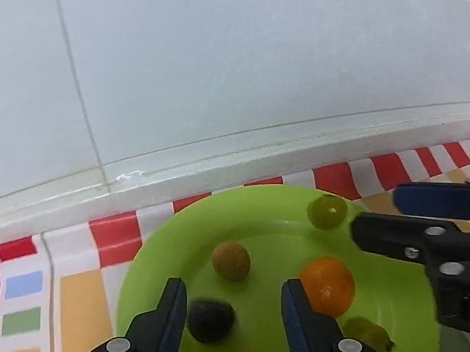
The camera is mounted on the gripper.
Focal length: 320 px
Operator: If the picture were flipped upside down, would the dark fruit at pixel x=212, y=320 be above the green fruit at pixel x=326, y=212?
Robot: yes
Operator: In top-left-origin pixel coordinates, would checking whether the y of the dark fruit at pixel x=212, y=320 exceeds the y of the green fruit at pixel x=326, y=212 return true?
Robot: yes
Operator: To nest the green fruit at pixel x=326, y=212 onto the dark fruit at pixel x=212, y=320, which horizontal direction must the green fruit at pixel x=326, y=212 move as the camera sees it: left or right?
Robot: left
Operator: If a push sent the dark fruit at pixel x=212, y=320 sliding toward the green fruit at pixel x=326, y=212, which direction would it head from the camera's viewpoint, right or left?
Robot: right
